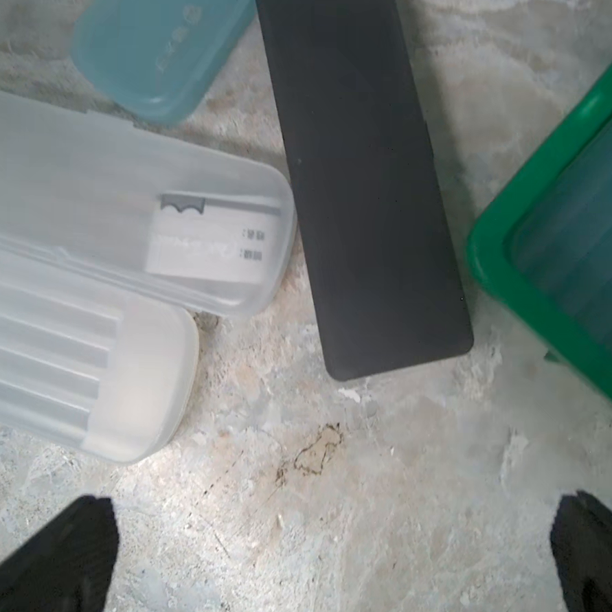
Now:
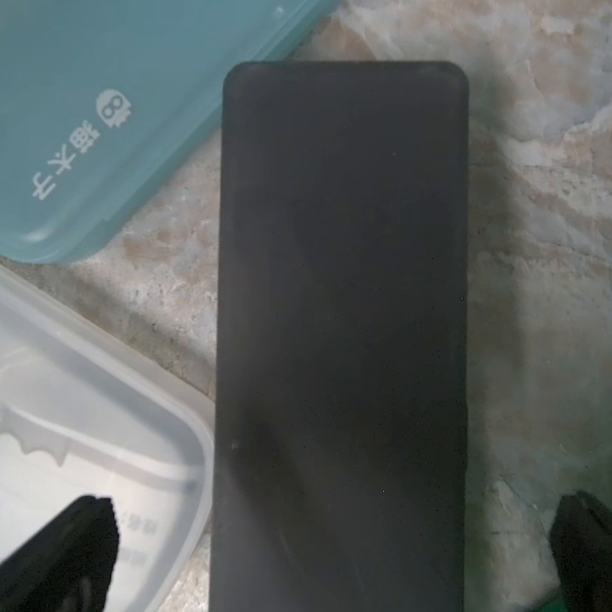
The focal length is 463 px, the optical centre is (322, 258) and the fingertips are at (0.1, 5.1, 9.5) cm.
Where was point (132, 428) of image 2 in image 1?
[238, 184]
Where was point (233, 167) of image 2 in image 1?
[267, 21]
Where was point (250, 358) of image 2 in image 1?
[299, 115]
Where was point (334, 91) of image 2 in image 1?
out of view
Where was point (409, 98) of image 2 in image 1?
out of view
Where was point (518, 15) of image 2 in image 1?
out of view
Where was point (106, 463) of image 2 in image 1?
[227, 205]
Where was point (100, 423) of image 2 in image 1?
[219, 185]
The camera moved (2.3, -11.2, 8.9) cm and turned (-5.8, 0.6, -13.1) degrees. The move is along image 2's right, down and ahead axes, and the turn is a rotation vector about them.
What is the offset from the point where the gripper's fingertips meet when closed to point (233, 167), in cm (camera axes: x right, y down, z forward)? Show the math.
In image 1: (267, 21)
Lens distortion: small, but non-square pixels can throw off triangulation
Depth by eye: about 12.3 cm
Right of the camera: about -2.4 cm
Down from the camera: about -2.2 cm
Offset = (right, down, depth) - fingertips = (-2.4, -2.2, 12.3) - (0.1, 5.1, 9.5) = (-2.5, -7.3, 2.8) cm
Between the fingers? no
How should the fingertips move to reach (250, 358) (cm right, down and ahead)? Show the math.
In image 1: (299, 115)
Lens distortion: small, but non-square pixels can throw off triangulation
Depth by eye: about 12.2 cm
Right of the camera = (x - centre x) * depth / focal length = (250 - 322) * 12.2 / 463 = -1.9 cm
Down from the camera = (y - centre y) * depth / focal length = (358 - 258) * 12.2 / 463 = 2.6 cm
Offset = (right, down, depth) - fingertips = (-1.9, 2.6, 12.2) - (0.1, 5.1, 9.5) = (-2.0, -2.5, 2.7) cm
Between the fingers? no
